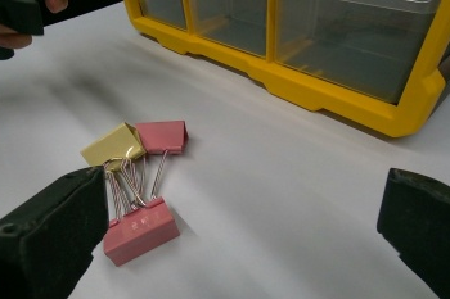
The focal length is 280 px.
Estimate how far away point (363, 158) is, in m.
0.20
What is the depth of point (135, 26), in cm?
40.9
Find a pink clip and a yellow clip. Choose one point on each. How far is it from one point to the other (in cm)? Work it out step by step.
Pink clip: at (145, 227), depth ≈ 16.4 cm
Yellow clip: at (118, 144), depth ≈ 20.9 cm
Offset in the image plane ≈ 6.0 cm
Depth offset = 20.9 - 16.4 = 4.5 cm
Distance = sqrt(offset in the image plane^2 + depth offset^2) = sqrt(6.0^2 + 4.5^2) = 7.5 cm
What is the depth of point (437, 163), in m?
0.19
